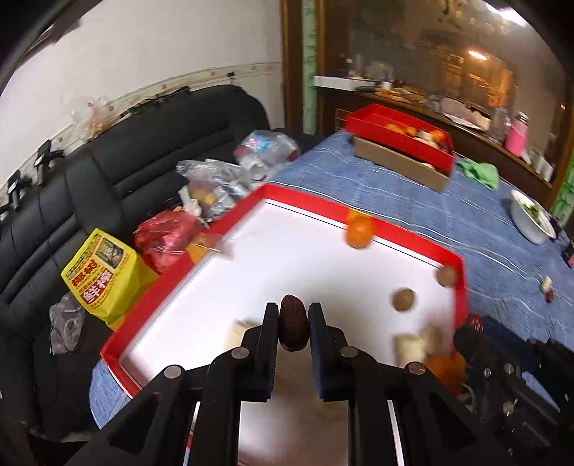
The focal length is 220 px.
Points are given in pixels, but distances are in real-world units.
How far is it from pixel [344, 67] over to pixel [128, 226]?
Approximately 1323 mm.
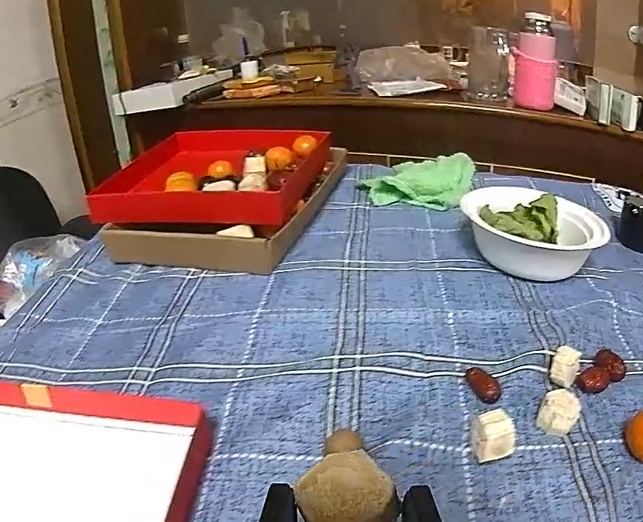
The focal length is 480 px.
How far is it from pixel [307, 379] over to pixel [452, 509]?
Approximately 136 mm.
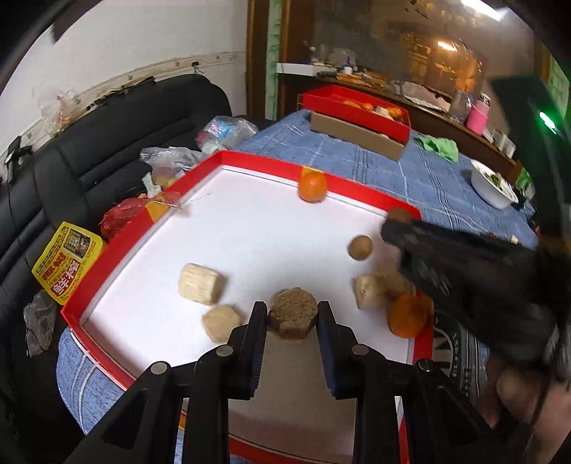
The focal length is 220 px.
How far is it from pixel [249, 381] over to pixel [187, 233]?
Approximately 166 mm.
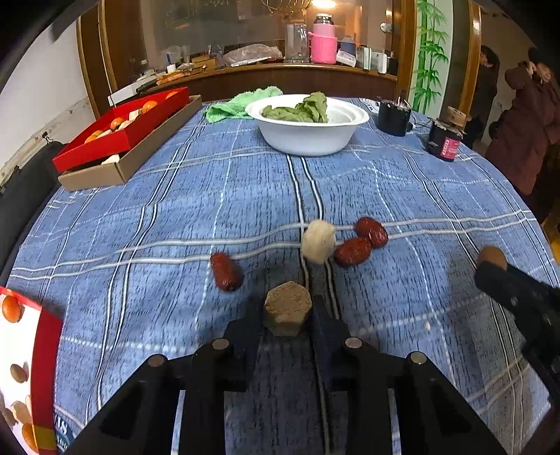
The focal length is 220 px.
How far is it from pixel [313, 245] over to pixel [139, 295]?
Approximately 130 mm.
